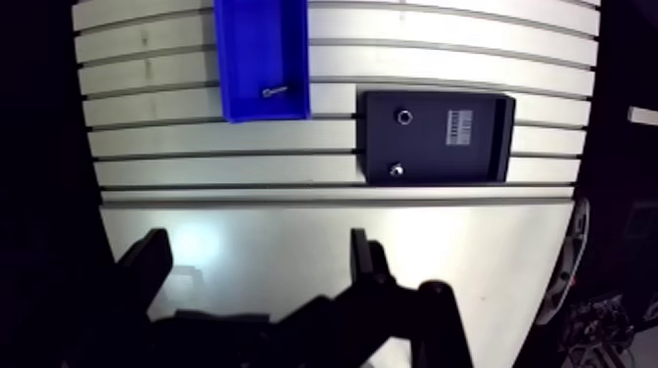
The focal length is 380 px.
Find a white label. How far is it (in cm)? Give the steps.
Pixel: (460, 116)
Opposite edges: (458, 145), (460, 109)
Size in pixels = √((460 - 458)² + (145 - 109)²) = 36 px
Actual size ≈ 5.0 cm
Depth = focal length × actual size / size in pixels = 380 × 5.0 / 36 = 52.8 cm
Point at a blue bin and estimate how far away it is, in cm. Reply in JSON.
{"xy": [261, 28], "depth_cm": 43.9}
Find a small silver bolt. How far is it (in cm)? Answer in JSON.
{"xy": [396, 171], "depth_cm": 51.9}
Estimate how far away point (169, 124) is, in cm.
49.4
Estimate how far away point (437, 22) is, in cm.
44.0
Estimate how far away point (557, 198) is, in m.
0.551
